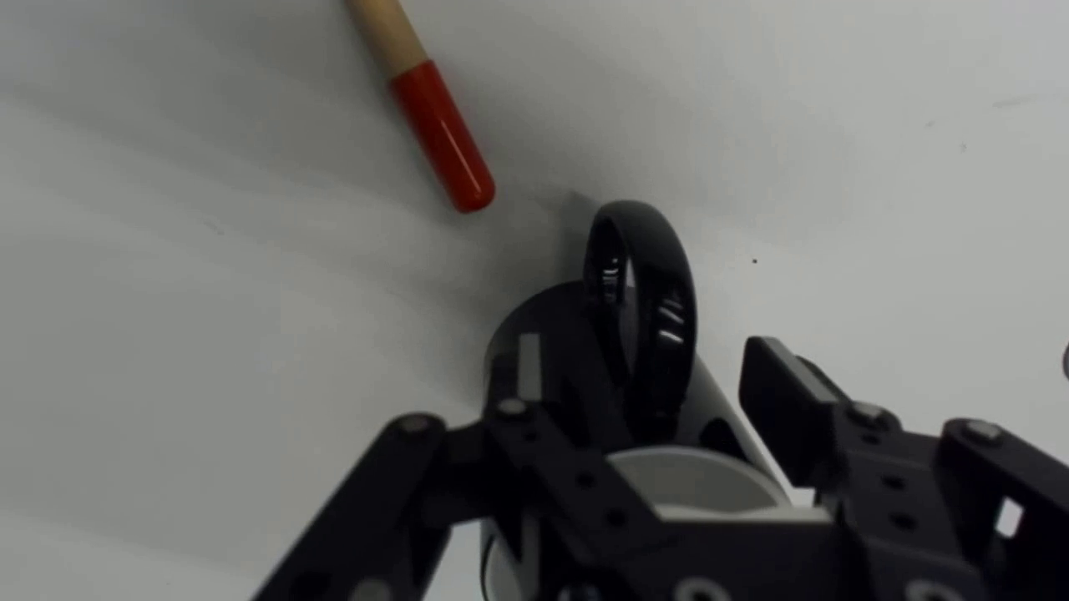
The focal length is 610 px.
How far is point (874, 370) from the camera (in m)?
0.28
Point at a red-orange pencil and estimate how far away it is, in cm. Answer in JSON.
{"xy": [417, 84], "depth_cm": 19.8}
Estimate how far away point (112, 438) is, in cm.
27.2
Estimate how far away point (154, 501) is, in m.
0.29
